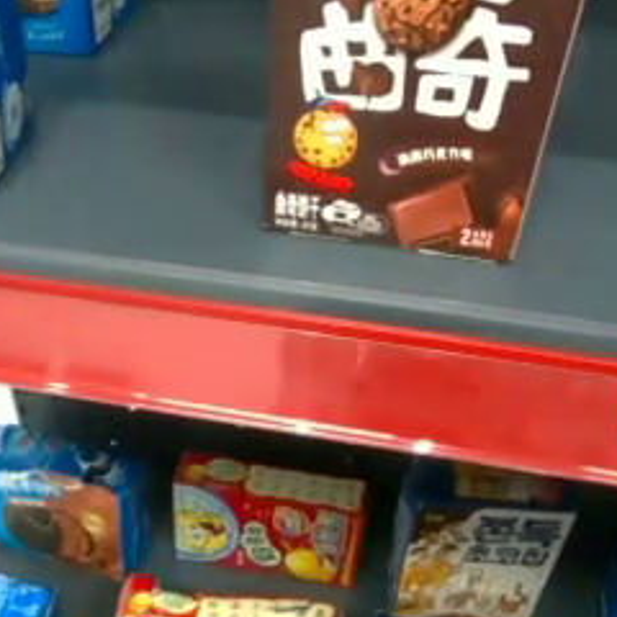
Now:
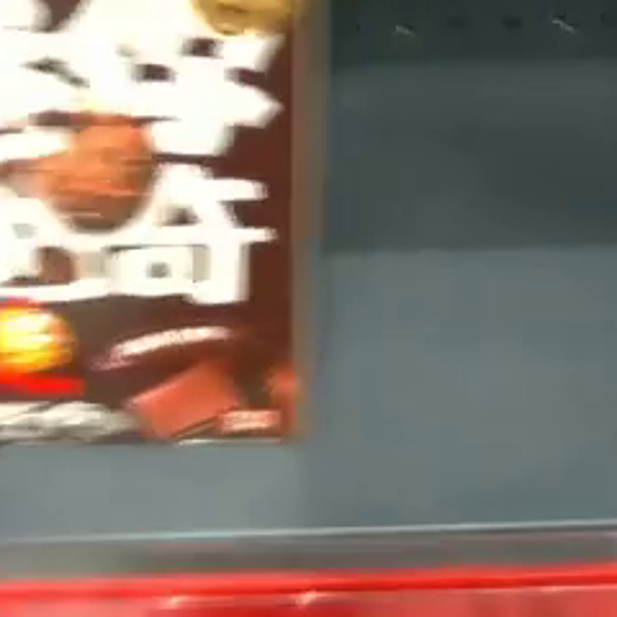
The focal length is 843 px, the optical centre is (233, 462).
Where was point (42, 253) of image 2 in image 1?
[369, 68]
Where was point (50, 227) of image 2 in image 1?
[378, 48]
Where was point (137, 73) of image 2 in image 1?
out of view
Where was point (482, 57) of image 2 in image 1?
out of view
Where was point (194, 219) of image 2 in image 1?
[481, 55]
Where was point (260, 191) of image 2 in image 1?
[531, 38]
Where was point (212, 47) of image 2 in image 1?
out of view
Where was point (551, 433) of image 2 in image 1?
out of view
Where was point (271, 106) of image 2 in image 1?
out of view
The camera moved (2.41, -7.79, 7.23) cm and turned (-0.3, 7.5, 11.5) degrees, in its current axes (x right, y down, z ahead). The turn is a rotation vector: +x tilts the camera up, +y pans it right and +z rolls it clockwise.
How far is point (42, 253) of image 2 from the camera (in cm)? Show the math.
Same point in image 1: (369, 68)
Lens distortion: small
With the camera's turn undone = (369, 68) rotated by (0.3, -7.5, -11.5) degrees = (177, 57)
Parallax in y = 57 - 253 = -196 px
Pixels from centre = 57 - 462 = -405 px
Depth = (focal length * move down - pixels from centre * move ahead) / parallax = (843 * (-7.79) - (-405) * 7.23) / (-196) = (-6566.97 - (-2928.15)) / (-196) = -3638.82 / (-196) = 18.6 cm
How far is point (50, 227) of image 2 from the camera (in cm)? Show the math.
Same point in image 1: (378, 48)
Lens distortion: small
With the camera's turn undone = (378, 48) rotated by (0.3, -7.5, -11.5) degrees = (182, 36)
Parallax in y = 36 - 227 = -191 px
Pixels from centre = 36 - 462 = -426 px
Depth = (focal length * move down - pixels from centre * move ahead) / parallax = (843 * (-7.79) - (-426) * 7.23) / (-191) = (-6566.97 - (-3079.98)) / (-191) = -3486.99 / (-191) = 18.3 cm
